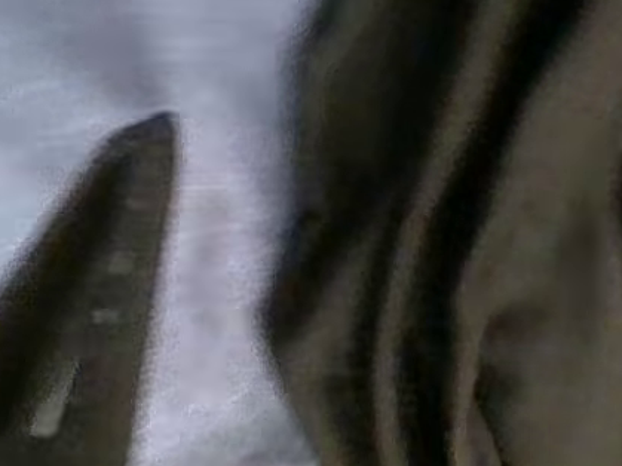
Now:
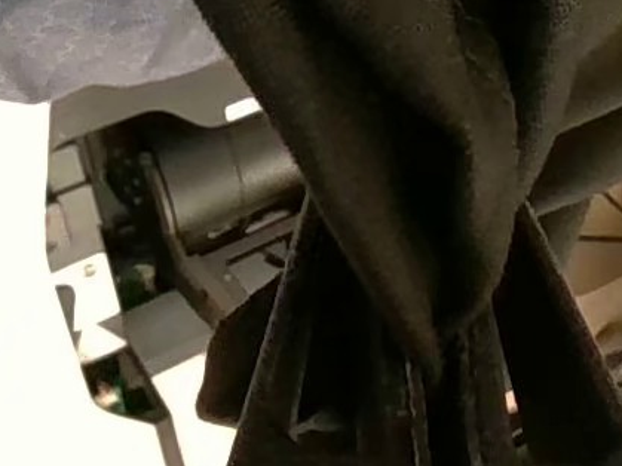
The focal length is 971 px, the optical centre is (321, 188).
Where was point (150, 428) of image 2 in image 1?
out of view
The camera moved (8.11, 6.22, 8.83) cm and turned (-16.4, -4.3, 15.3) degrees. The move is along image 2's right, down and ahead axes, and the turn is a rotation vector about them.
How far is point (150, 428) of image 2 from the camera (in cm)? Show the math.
In image 1: out of view, so can't triangulate
Depth ≈ 74.1 cm
